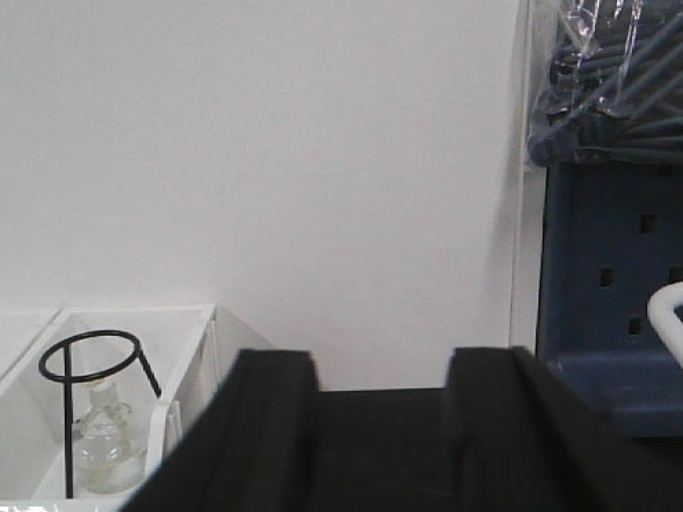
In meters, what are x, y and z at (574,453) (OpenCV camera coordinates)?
(0.028, 0.023, 0.081)

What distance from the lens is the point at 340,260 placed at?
2.314 feet

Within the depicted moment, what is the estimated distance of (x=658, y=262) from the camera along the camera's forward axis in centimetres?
66.4

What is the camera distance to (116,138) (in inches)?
25.99

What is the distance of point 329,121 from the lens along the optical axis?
2.131ft

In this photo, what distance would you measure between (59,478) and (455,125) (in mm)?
485

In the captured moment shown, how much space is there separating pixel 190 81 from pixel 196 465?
0.596 meters

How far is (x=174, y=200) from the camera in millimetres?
683

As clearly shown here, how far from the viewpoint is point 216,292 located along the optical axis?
0.722 metres

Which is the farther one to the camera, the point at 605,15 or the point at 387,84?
the point at 387,84

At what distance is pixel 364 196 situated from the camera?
0.677 metres

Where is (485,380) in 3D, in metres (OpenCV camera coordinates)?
(0.021, 0.019, 0.102)

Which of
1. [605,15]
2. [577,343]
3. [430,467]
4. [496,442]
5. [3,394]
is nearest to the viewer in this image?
[496,442]

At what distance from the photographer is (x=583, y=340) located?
70.1 centimetres

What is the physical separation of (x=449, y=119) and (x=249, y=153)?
0.642 ft

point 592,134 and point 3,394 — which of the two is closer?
point 592,134

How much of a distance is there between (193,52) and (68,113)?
13.3cm

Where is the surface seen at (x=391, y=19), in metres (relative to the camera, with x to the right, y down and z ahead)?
(0.046, -0.216, 0.612)

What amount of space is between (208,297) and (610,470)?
66.8 cm

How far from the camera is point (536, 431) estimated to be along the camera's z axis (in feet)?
0.301

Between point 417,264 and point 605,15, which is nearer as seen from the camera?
point 605,15

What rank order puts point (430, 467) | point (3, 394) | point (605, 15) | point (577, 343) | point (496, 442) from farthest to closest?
point (577, 343)
point (430, 467)
point (3, 394)
point (605, 15)
point (496, 442)

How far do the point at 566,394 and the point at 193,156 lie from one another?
0.606 metres
